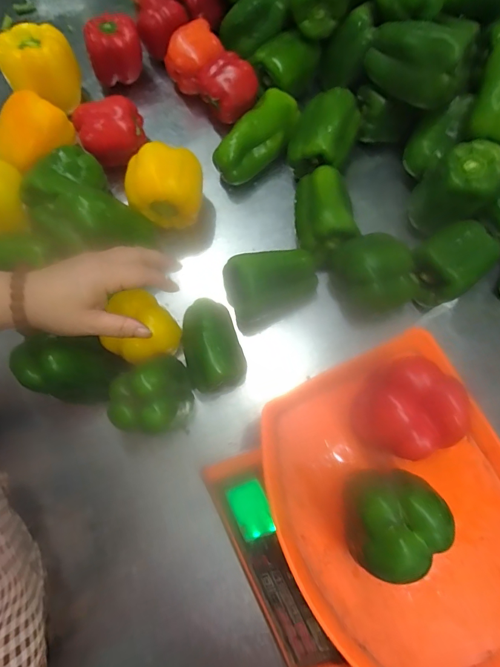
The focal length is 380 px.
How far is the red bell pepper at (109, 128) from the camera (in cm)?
53.7
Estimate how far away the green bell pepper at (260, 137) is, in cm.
53.1
